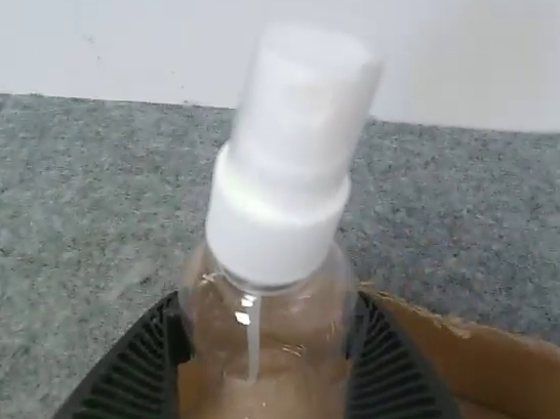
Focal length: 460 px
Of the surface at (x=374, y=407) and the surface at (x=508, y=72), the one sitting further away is the surface at (x=508, y=72).
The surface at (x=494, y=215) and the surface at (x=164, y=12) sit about 23 cm from each other.
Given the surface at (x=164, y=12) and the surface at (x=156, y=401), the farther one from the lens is the surface at (x=164, y=12).
